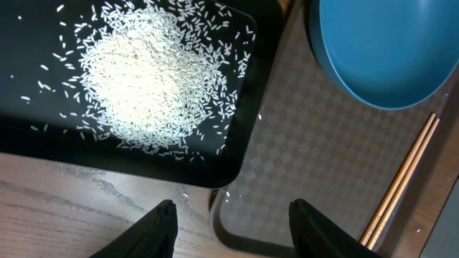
Give the distance from the end effector fingertips to the black tray at (x=212, y=173).
~15.6 centimetres
